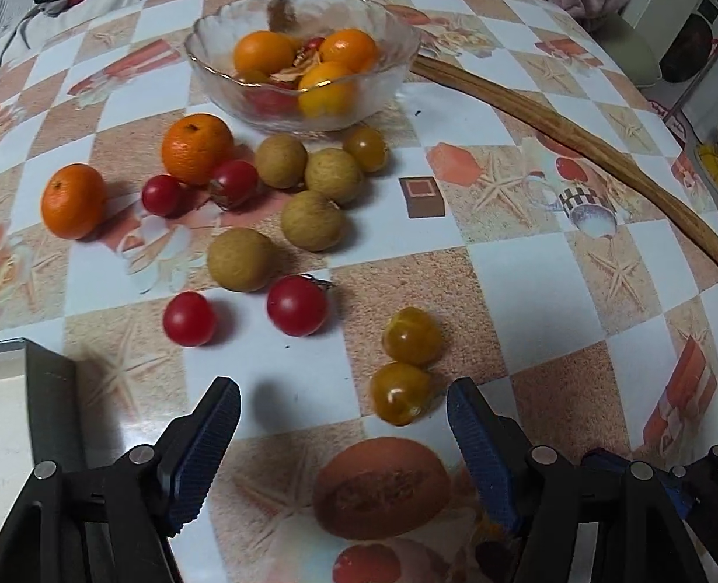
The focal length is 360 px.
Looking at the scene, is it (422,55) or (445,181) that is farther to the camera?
(422,55)

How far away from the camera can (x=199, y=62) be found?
132 millimetres

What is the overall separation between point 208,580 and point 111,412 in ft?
0.264

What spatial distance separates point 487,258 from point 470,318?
3.3 cm

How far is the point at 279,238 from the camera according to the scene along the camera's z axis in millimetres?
157

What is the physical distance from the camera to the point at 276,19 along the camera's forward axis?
0.620 ft

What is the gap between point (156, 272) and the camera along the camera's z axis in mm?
145

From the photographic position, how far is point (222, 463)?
0.119m

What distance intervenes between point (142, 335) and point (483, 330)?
0.487 feet

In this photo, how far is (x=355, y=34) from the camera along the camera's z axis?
173 millimetres

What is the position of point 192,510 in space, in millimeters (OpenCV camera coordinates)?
(-40, 54, 69)

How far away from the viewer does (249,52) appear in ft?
0.550

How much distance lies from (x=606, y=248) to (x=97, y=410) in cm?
27.8

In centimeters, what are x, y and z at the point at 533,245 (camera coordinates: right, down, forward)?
(9.1, -2.3, 17.1)

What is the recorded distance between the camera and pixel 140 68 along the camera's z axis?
0.654ft

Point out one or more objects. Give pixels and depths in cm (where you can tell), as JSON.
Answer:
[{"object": "glass bowl", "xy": [398, 57]}, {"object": "long curved wooden stick", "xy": [572, 135], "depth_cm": 20.2}]

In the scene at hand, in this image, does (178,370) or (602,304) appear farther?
(602,304)

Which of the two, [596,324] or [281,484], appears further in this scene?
[596,324]
